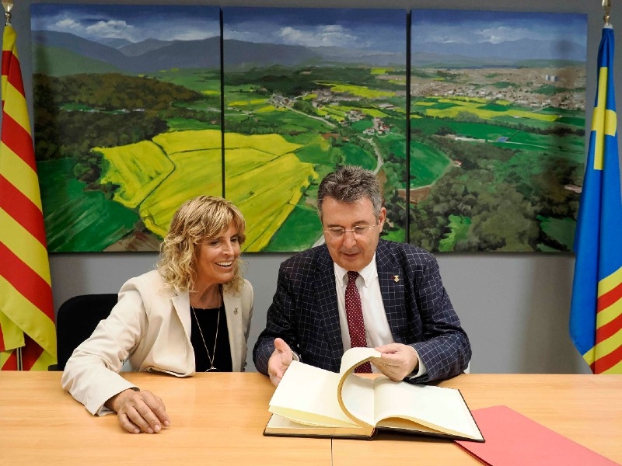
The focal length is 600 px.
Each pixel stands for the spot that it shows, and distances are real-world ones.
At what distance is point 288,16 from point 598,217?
1.87 meters

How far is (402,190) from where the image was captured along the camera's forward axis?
3.13 meters

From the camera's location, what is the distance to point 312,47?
3057 mm

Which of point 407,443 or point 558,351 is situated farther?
point 558,351

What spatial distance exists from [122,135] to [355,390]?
6.73ft

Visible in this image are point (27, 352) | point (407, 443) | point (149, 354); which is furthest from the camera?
point (27, 352)

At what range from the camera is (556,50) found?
10.2ft

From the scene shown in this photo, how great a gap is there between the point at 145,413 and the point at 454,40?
247 centimetres

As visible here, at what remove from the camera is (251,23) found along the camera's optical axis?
3.04m

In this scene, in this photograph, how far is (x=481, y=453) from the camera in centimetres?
131

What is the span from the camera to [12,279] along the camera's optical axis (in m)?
2.84

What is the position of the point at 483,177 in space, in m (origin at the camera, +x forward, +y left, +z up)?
(3.14, -0.91, 0.29)

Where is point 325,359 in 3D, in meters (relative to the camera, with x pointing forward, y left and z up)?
(2.03, -0.05, -0.43)

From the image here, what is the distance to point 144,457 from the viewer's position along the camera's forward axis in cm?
131

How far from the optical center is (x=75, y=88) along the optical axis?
302cm

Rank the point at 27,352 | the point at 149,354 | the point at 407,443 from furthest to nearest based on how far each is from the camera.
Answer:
1. the point at 27,352
2. the point at 149,354
3. the point at 407,443

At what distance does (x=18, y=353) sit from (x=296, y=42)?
208 cm

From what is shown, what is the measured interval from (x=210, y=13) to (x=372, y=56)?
2.80 ft

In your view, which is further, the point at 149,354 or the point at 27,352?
the point at 27,352

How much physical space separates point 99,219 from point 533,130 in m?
2.32

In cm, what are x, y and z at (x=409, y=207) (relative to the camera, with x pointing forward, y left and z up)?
(314, -52, 13)

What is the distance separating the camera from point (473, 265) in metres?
3.19
